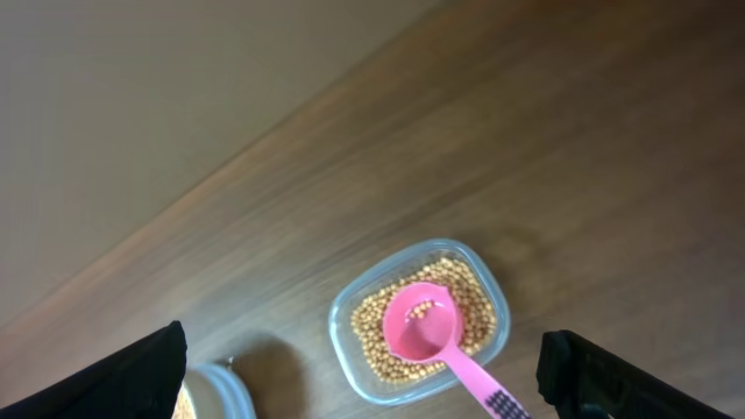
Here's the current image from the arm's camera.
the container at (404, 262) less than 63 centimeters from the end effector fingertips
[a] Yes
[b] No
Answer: [a] Yes
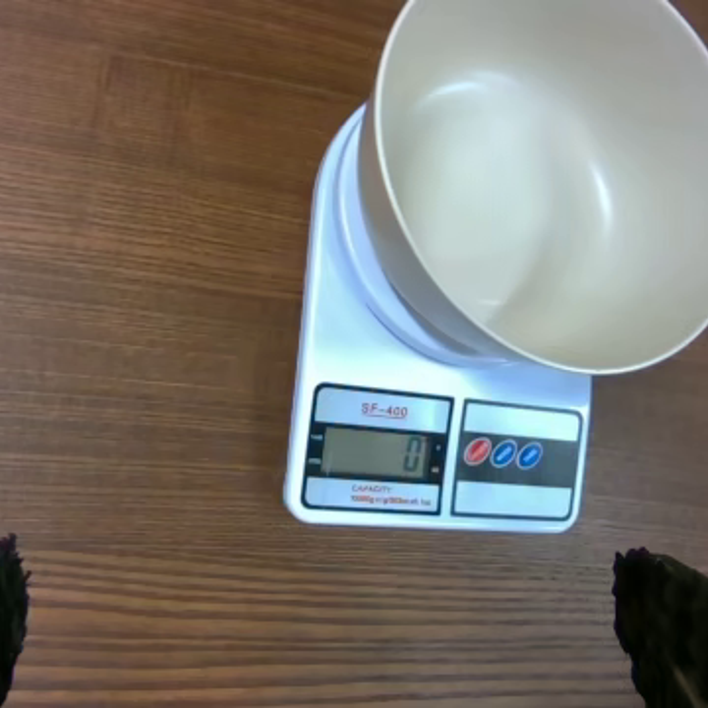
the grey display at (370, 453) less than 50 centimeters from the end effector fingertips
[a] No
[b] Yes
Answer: [b] Yes
